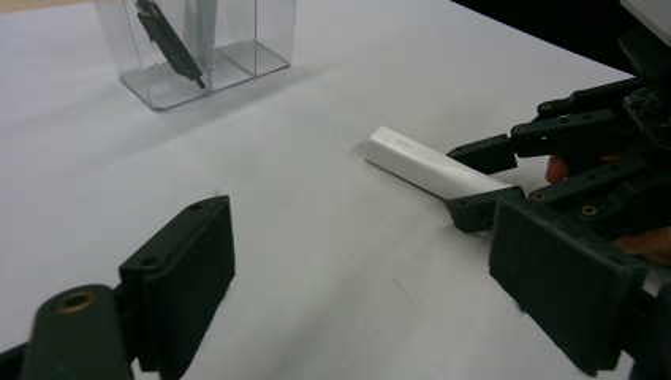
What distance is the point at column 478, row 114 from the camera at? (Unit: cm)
30.4 cm
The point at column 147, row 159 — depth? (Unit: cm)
20.5 cm
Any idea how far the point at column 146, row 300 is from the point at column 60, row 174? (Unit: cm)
17.2 cm
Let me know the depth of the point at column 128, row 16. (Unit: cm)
18.8 cm
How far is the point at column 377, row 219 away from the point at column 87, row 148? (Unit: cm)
17.7 cm
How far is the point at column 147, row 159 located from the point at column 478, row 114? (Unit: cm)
26.3 cm
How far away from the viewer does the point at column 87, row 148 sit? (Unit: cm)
20.3 cm
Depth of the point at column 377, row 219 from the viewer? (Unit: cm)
20.2 cm
